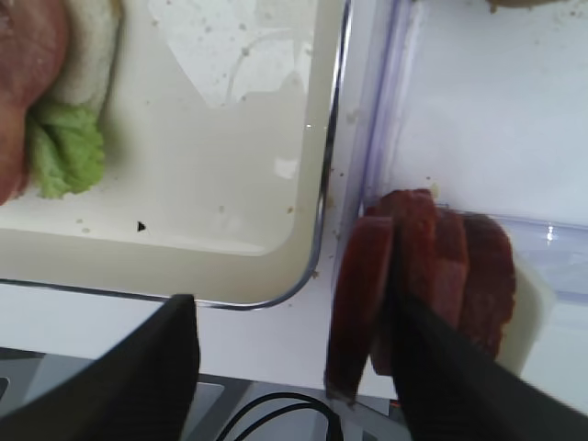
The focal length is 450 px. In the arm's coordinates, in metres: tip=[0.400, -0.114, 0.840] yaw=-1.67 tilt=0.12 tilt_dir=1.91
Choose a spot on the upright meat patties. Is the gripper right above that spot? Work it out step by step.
Upright meat patties: pixel (427, 277)
Spot straight below the gripper: (312, 227)
Error right in the image ≈ 0.035 m
Error up in the image ≈ 0.010 m (measured parallel to the ground, though from here the point appears below the landing spot)
Image right, in the arm's axes = (cos(yaw), sin(yaw)) = (cos(-1.67), sin(-1.67)) = (-0.099, -0.995)
Image up, in the arm's axes = (-sin(yaw), cos(yaw)) = (0.995, -0.099)
Move = error right × image right + error up × image up = 0.035 × (-0.099, -0.995) + 0.010 × (0.995, -0.099) = (0.006, -0.036) m
Goal = tip + move = (0.400, -0.114) + (0.006, -0.036) = (0.406, -0.150) m
Distance to move = √(0.006² + (-0.036)²) = 0.036 m
Lined up (within 0.02 m)? 0.036 ≥ 0.02, so no
